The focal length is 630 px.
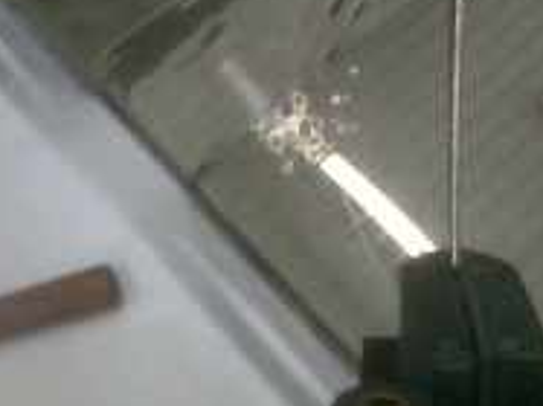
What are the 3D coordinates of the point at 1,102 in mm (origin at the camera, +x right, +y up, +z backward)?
(-107, 40, -287)

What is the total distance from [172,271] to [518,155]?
5.44 inches

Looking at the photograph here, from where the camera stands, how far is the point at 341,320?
0.224 m

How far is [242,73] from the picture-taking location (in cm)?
23.3

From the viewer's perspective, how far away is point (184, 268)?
0.244 m

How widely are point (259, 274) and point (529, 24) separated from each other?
15.1cm

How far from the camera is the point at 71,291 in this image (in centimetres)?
23.8

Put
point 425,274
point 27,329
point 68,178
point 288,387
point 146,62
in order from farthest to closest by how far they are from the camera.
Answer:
point 68,178
point 27,329
point 288,387
point 146,62
point 425,274

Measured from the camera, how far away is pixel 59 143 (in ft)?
0.900

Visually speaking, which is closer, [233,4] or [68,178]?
[233,4]

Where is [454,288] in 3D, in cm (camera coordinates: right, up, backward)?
(2.6, -1.2, -8.7)

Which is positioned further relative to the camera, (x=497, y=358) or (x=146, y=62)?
(x=146, y=62)

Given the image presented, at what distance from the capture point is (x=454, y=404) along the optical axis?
0.072 meters

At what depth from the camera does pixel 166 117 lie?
219 mm

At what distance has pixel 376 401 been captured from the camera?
2.67 inches

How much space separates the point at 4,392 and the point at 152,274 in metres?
0.064

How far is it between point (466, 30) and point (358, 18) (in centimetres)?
4.6

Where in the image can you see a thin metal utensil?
[457,85]
